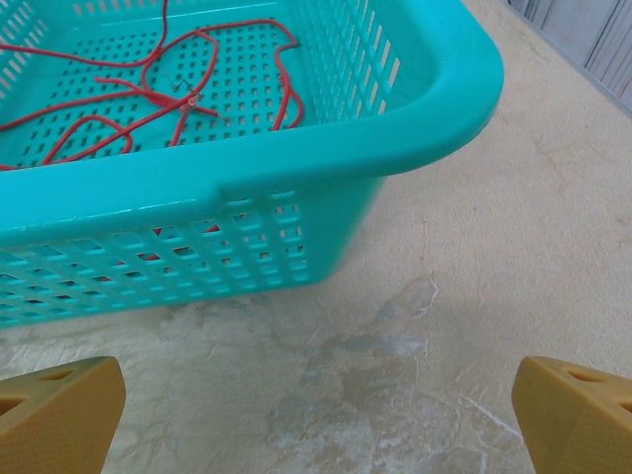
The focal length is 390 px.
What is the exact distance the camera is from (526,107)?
24.2cm

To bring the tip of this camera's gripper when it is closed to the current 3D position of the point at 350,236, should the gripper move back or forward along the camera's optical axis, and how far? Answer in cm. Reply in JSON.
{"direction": "forward", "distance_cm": 3.6}

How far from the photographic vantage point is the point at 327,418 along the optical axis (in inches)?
5.53

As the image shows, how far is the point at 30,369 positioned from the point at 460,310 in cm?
17.9

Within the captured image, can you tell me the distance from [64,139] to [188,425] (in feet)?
0.646

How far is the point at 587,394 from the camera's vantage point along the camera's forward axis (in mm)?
71

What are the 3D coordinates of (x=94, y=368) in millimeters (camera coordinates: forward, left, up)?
(84, 48, -29)

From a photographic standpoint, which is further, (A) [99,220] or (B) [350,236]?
(B) [350,236]

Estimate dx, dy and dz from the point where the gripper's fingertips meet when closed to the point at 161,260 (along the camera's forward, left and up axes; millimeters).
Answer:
(25, 47, 26)

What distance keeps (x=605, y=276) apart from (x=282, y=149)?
16.8cm

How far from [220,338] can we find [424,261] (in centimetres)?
9.6

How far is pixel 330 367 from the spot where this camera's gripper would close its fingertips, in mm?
61

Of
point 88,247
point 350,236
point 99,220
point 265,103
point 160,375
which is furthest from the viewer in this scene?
point 265,103

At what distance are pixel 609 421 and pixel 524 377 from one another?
0.025 meters

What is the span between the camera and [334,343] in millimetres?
157

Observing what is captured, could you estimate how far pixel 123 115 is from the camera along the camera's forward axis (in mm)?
258

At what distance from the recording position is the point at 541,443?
0.275ft

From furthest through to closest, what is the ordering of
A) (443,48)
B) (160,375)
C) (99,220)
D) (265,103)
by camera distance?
(265,103) > (160,375) > (443,48) > (99,220)

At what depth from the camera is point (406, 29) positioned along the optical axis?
0.106m

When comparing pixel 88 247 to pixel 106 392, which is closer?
pixel 106 392

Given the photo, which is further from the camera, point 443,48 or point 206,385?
point 206,385

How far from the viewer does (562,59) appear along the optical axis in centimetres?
27.1

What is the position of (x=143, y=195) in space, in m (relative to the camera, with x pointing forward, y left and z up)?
(0.067, 0.030, 0.007)

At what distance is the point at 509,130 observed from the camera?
0.229m

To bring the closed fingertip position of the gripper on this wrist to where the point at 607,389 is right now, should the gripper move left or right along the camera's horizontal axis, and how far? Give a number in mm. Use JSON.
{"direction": "right", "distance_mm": 55}

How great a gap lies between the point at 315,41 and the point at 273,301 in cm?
15.9

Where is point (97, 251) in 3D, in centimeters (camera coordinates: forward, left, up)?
(10.7, 6.0, -0.5)
